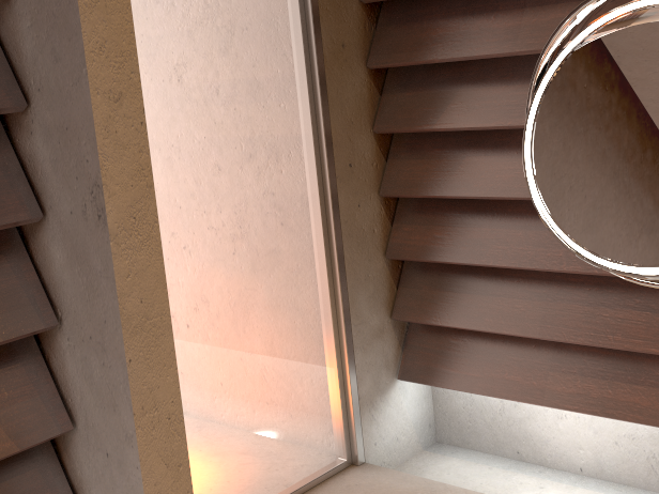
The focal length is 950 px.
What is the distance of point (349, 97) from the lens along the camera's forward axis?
8.83 feet

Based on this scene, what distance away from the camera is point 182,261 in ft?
7.59

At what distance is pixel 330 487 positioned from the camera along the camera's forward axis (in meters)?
2.70

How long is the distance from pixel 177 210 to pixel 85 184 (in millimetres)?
753

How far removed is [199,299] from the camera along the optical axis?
236 cm

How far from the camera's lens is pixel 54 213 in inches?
63.7

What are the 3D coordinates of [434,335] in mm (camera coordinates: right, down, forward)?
(317, 264, 2869)

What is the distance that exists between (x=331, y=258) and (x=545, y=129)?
2112 millimetres

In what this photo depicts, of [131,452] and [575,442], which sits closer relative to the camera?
[131,452]

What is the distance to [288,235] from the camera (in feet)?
8.47

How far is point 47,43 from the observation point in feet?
5.02

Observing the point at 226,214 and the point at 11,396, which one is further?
the point at 226,214

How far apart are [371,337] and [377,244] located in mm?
275

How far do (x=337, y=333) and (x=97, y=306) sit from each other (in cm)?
124

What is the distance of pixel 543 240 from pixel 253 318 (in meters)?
0.79

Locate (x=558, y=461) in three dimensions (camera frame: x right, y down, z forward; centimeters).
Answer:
(67, 62, 280)

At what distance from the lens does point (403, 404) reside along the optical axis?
2.96 metres

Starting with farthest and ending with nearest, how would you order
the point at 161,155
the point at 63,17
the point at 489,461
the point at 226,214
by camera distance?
the point at 489,461 → the point at 226,214 → the point at 161,155 → the point at 63,17

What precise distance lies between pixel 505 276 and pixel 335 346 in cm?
52

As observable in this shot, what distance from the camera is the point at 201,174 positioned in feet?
7.68

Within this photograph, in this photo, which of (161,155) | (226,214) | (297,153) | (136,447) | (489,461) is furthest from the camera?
(489,461)

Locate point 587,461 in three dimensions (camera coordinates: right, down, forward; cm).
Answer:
(73, 61, 273)

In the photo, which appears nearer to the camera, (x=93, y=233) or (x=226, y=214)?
(x=93, y=233)
